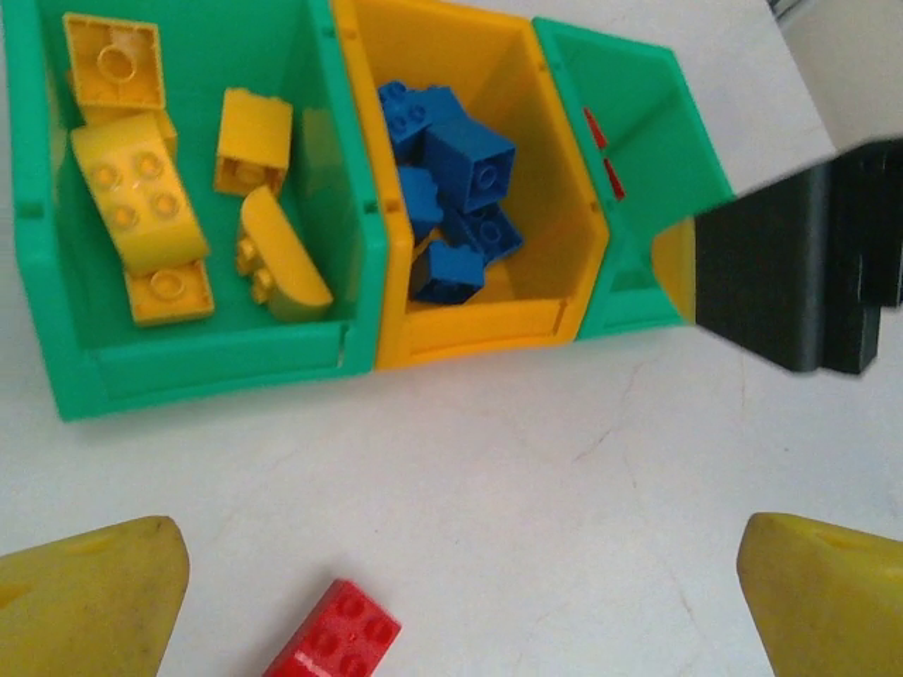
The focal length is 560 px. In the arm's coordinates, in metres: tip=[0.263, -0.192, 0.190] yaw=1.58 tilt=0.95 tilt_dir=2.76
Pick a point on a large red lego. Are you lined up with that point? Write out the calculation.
Large red lego: pixel (343, 641)
Going straight down, the gripper lands at: (273, 564)
Gap right in the picture ≈ 0.027 m
Gap up in the picture ≈ -0.029 m
Picture right, in the arm's axes = (cos(yaw), sin(yaw)) = (cos(1.58), sin(1.58)) = (-0.009, 1.000)
Picture up, in the arm's axes = (-sin(yaw), cos(yaw)) = (-1.000, -0.009)
Move = gap right × picture right + gap up × picture up = 0.027 × (-0.009, 1.000) + (-0.029) × (-1.000, -0.009) = (0.029, 0.027) m
Target = tip + move = (0.263, -0.192) + (0.029, 0.027) = (0.292, -0.165) m
Length of the move = √(0.029² + 0.027²) = 0.040 m
Lined up (within 0.02 m)? 0.040 ≥ 0.02, so no
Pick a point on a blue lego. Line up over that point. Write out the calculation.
Blue lego: pixel (469, 158)
Going straight down, the gripper lands at: (273, 564)
Gap right in the picture ≈ 0.062 m
Gap up in the picture ≈ 0.187 m
Picture right, in the arm's axes = (cos(yaw), sin(yaw)) = (cos(1.58), sin(1.58)) = (-0.009, 1.000)
Picture up, in the arm's axes = (-sin(yaw), cos(yaw)) = (-1.000, -0.009)
Move = gap right × picture right + gap up × picture up = 0.062 × (-0.009, 1.000) + 0.187 × (-1.000, -0.009) = (-0.188, 0.060) m
Target = tip + move = (0.263, -0.192) + (-0.188, 0.060) = (0.075, -0.132) m
Length of the move = √((-0.188)² + 0.060²) = 0.197 m
Lined up before moving (within 0.02 m)? 0.197 ≥ 0.02, so no
